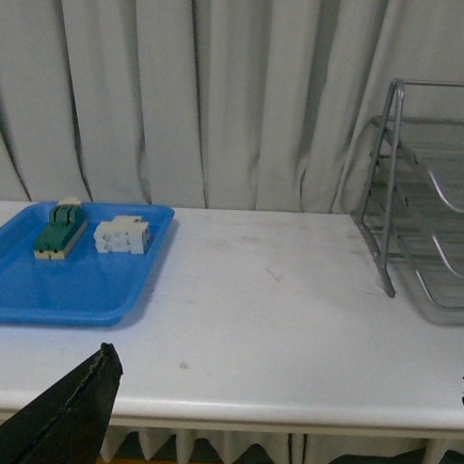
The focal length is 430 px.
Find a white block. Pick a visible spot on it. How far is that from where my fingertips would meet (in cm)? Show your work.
Where the fingertips would meet: at (284, 352), depth: about 10.2 cm
White block: at (123, 234), depth: about 64.1 cm
Forward = object depth - fingertip depth = 64.1 - 10.2 = 53.9 cm
Right of the fingertips: about -19.6 cm
Down from the fingertips: about -6.4 cm
Total distance = sqrt(forward^2 + right^2 + down^2) = sqrt(53.9^2 + (-19.6)^2 + (-6.4)^2) = 57.7 cm
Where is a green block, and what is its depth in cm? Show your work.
Position in the image: (61, 229)
Opposite edges: (48, 225), (76, 240)
Apparent size = sqrt((76 - 48)^2 + (240 - 225)^2) = 32 px
Real size: about 4.9 cm
Depth = focal length * real size / apparent size = 430 * 4.9 / 32 = 65.8 cm
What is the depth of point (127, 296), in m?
0.516
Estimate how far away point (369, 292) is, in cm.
58.8
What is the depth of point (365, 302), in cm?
56.8
